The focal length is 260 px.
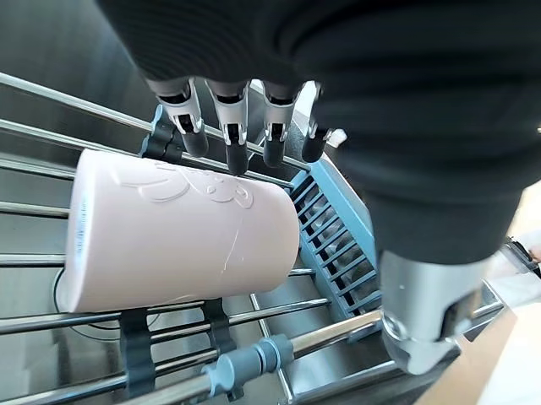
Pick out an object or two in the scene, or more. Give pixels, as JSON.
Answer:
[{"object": "pale pink ceramic cup", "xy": [170, 240]}]

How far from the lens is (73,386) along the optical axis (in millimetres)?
128

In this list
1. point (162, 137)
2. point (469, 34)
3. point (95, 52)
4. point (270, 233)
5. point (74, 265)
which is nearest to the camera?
point (469, 34)

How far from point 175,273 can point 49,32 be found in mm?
292

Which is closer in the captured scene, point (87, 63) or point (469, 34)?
point (469, 34)

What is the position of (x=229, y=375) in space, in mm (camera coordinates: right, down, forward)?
(-18, 59, 100)

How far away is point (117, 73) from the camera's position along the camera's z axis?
0.29m

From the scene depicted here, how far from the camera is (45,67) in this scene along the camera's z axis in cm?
26.6

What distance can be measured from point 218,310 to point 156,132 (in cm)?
13.7

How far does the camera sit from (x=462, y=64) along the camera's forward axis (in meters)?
0.04

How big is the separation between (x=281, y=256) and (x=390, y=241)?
0.311 ft

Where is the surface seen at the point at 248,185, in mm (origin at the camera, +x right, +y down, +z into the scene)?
(-17, -19, 155)

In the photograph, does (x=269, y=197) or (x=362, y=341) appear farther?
(x=362, y=341)

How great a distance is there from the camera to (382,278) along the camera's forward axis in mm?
75

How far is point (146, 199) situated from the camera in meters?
0.11

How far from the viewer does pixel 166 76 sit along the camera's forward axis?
77mm

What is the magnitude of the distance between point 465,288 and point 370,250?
0.591 ft

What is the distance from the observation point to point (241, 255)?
13.8 cm
